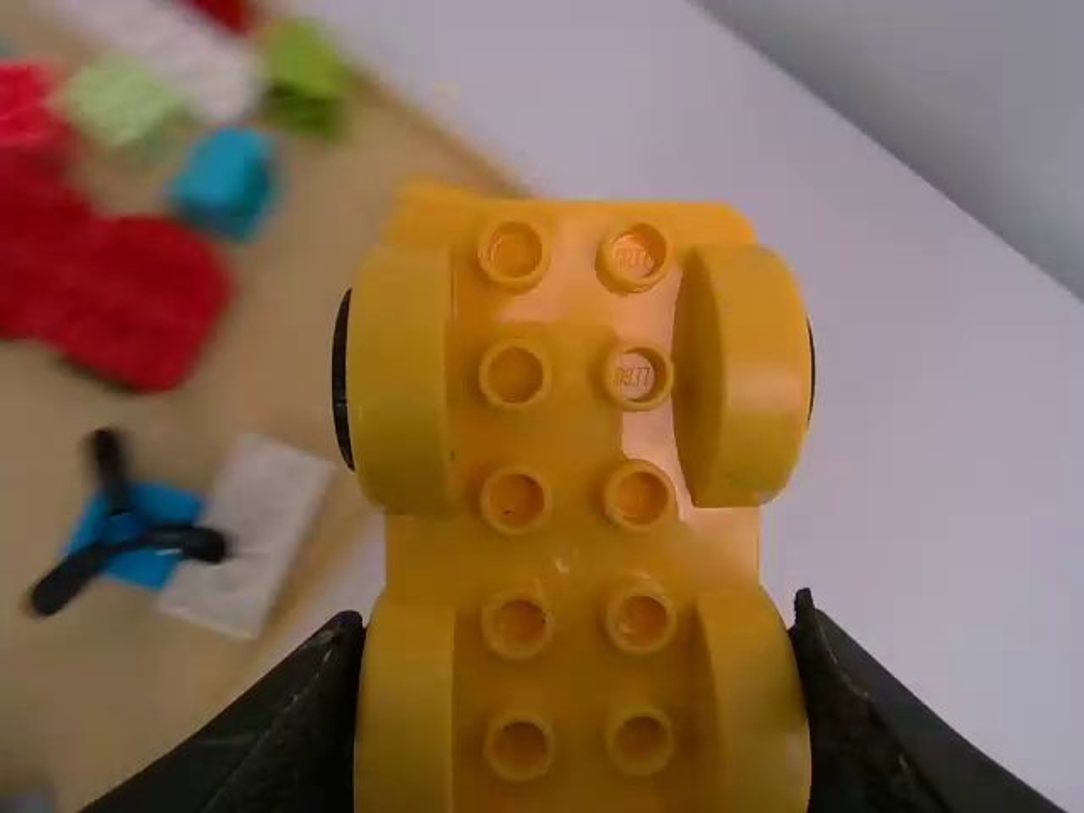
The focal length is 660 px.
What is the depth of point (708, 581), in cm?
8.8
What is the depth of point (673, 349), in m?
0.087
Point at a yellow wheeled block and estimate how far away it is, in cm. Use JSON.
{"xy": [581, 376], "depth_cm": 8.6}
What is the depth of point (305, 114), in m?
0.265
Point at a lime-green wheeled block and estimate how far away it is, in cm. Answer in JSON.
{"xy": [307, 71], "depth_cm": 25.2}
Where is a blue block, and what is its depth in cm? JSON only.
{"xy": [224, 190], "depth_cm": 23.7}
